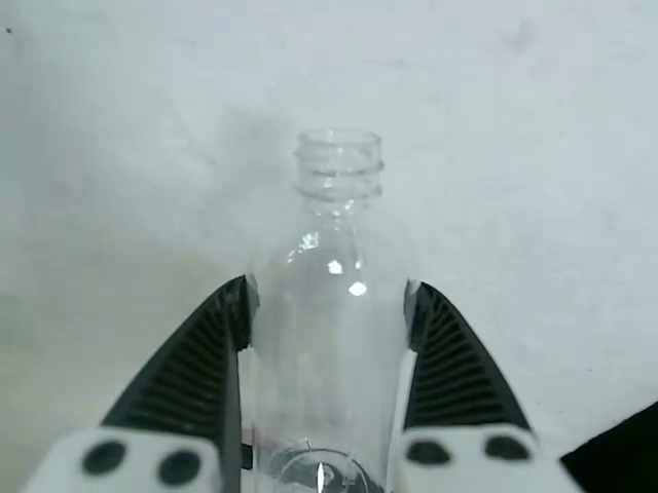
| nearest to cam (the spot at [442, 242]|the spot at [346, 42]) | spot at [346, 42] |
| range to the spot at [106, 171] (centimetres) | 14.7 |
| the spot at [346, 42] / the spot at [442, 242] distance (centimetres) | 7.0 |
